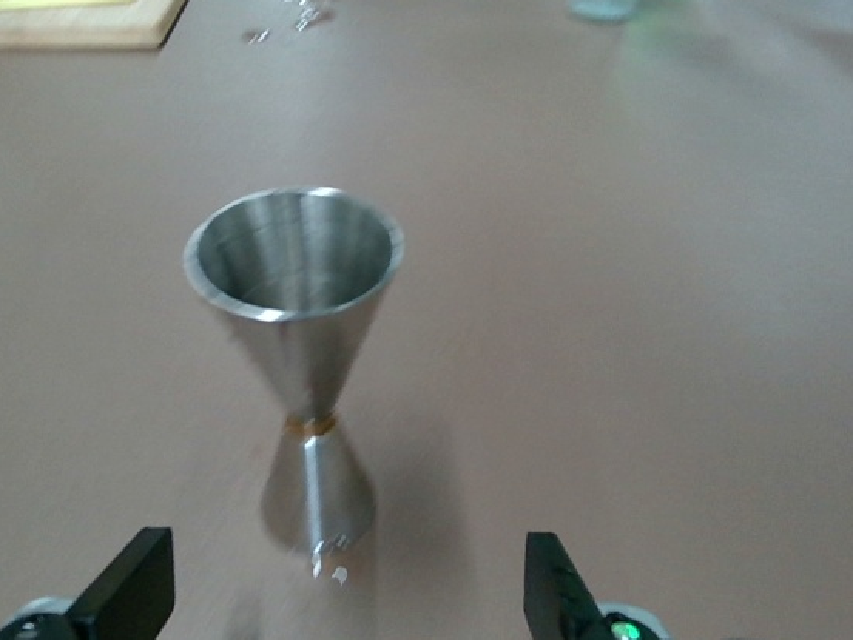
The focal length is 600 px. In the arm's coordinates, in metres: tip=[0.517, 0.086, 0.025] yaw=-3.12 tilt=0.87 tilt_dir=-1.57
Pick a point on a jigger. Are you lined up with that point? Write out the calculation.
Jigger: at (296, 264)
Where the gripper would land if lowered straight down: (356, 593)
Error right in the picture: about -0.014 m
Error up in the picture: about 0.050 m
Picture right, in the arm's axes = (cos(yaw), sin(yaw)) = (cos(-3.12), sin(-3.12)) = (-1.000, -0.022)
Picture up, in the arm's axes = (-sin(yaw), cos(yaw)) = (0.022, -1.000)
Move = error right * picture right + error up * picture up = -0.014 * (-1.000, -0.022) + 0.050 * (0.022, -1.000) = (0.015, -0.050) m
Target = tip + move = (0.517, 0.086) + (0.015, -0.050) = (0.532, 0.036) m
Distance to move = sqrt(0.015^2 + (-0.050)^2) = 0.052 m
Lined up (within 0.02 m)? 0.052 >= 0.02, so no
